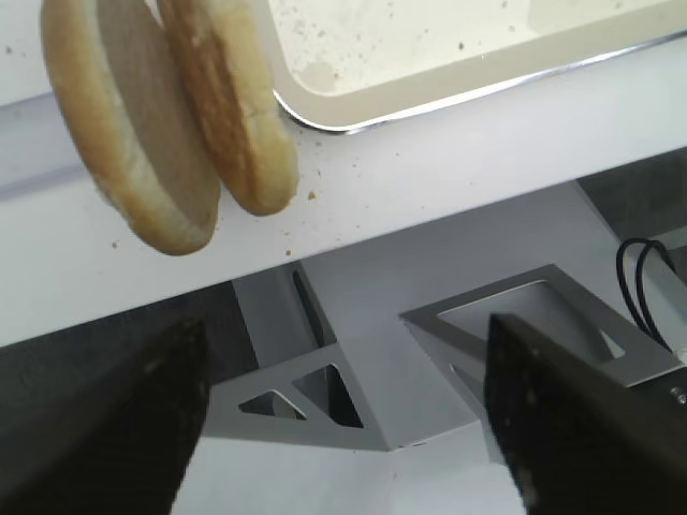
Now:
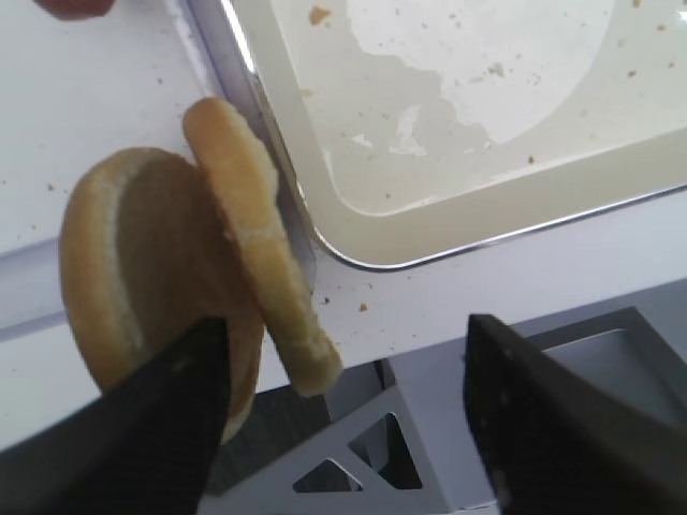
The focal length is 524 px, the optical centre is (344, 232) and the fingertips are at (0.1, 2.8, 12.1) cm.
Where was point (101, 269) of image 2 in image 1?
[87, 44]
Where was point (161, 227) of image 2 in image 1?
[129, 43]
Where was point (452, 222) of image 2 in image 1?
[394, 97]
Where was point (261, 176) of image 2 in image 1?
out of view
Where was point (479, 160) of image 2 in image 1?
[416, 43]
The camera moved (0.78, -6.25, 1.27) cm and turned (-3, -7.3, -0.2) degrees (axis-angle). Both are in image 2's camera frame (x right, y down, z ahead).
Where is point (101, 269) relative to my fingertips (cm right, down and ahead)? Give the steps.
Same point in image 1: (87, 44)
Lens distortion: small
With the camera's turn undone = (87, 44) rotated by (3, 7.3, 0.2) degrees = (162, 22)
Disparity in y = 22 - 269 = -247 px
Pixels from centre = 22 - 232 = -210 px
Depth = (focal length × move down - pixels from centre × move ahead) / disparity = (524 × (-6.25) - (-210) × 1.27) / (-247) = (-3275 - (-266.7)) / (-247) = -3008.3 / (-247) = 12.2 cm
Right of the camera = (x - centre x) × depth / focal length = (101 - 344) × 12.2 / 524 = -5.7 cm
Down from the camera = (y - centre y) × depth / focal length = (269 - 232) × 12.2 / 524 = 0.9 cm
From the fingertips = (right, down, depth) - fingertips = (-5.7, 0.9, 12.2) - (0.1, 2.8, 12.1) = (-5.8, -1.9, 0.1) cm
Would closing now pinch that exact spot? no
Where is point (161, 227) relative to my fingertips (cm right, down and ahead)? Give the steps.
Same point in image 1: (129, 43)
Lens distortion: small
With the camera's turn undone = (129, 43) rotated by (3, 7.3, 0.2) degrees = (201, 20)
Disparity in y = 20 - 227 = -207 px
Pixels from centre = 20 - 232 = -212 px
Depth = (focal length × move down - pixels from centre × move ahead) / disparity = (524 × (-6.25) - (-212) × 1.27) / (-207) = (-3275 - (-269.24)) / (-207) = -3005.76 / (-207) = 14.5 cm
Right of the camera = (x - centre x) × depth / focal length = (161 - 344) × 14.5 / 524 = -5.1 cm
Down from the camera = (y - centre y) × depth / focal length = (227 - 232) × 14.5 / 524 = -0.1 cm
From the fingertips = (right, down, depth) - fingertips = (-5.1, -0.1, 14.5) - (0.1, 2.8, 12.1) = (-5.2, -2.9, 2.4) cm
Would closing now pinch that exact spot? no
